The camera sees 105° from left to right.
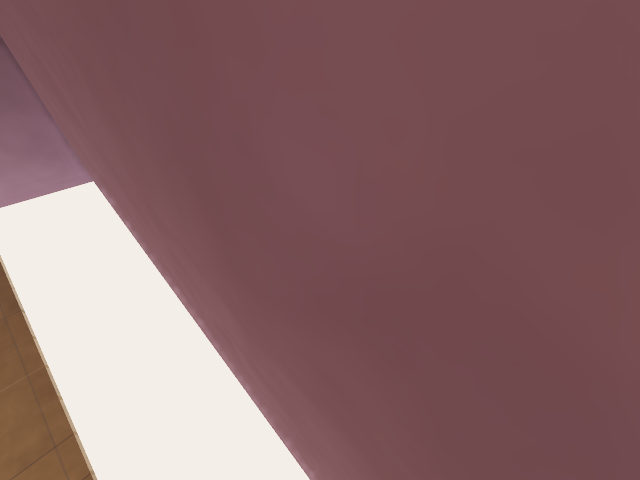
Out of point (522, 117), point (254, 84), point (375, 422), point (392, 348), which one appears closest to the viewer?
point (522, 117)

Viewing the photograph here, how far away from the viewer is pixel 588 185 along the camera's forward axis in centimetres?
8.9

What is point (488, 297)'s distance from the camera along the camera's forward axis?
0.449 ft

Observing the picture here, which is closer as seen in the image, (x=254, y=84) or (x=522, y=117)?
(x=522, y=117)

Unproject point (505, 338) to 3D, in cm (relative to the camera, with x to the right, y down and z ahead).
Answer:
(10.6, 5.6, 14.2)

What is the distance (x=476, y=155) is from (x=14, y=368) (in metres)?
3.189

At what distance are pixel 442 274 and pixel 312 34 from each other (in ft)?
0.509

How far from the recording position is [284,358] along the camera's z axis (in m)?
0.544

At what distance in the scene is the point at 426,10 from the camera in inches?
3.80

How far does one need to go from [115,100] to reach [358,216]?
591mm

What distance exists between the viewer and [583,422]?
133 mm

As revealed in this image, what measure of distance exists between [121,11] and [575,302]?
476 mm

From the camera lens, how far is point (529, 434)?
0.163m

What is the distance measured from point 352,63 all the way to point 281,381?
77.1cm

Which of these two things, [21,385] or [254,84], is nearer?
[254,84]

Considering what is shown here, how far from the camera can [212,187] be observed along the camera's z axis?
0.348 meters

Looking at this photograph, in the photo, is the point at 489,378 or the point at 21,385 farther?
the point at 21,385

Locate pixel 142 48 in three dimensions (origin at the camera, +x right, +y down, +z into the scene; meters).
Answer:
(-0.208, -0.224, 0.290)

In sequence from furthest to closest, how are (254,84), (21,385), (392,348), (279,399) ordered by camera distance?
(21,385)
(279,399)
(392,348)
(254,84)

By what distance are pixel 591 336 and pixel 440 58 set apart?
138mm

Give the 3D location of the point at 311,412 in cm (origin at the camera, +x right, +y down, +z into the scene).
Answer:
(-2.1, 43.4, 62.2)

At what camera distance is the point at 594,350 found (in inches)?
4.45

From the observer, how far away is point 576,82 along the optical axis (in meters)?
0.079
